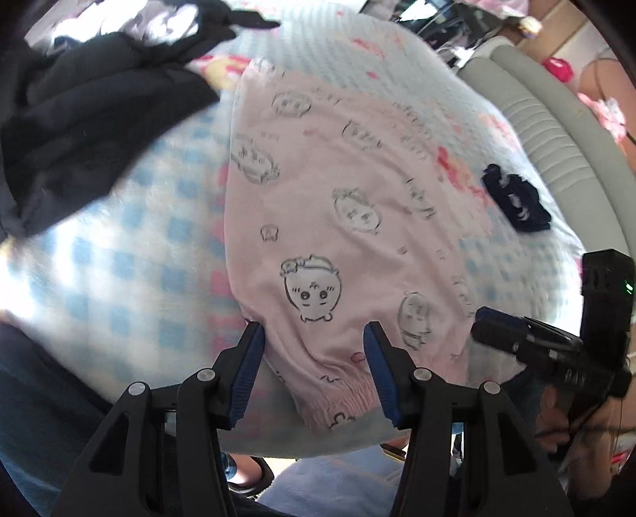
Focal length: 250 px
[request] whats closer to the camera pixel [256, 76] or pixel [165, 237]
[reply] pixel [165, 237]
[request] whats closer to the camera pixel [215, 134] or pixel [195, 294]
[reply] pixel [195, 294]
[request] whats closer to the camera pixel [118, 388] or pixel [155, 156]
[reply] pixel [118, 388]
[request] What's the range from the camera to pixel [125, 121]? Roughly is fine.
[reply] around 0.11 m
[request] What's the distance between pixel [195, 294] and pixel [256, 76]? Roughly is fine.
[reply] around 0.27 m
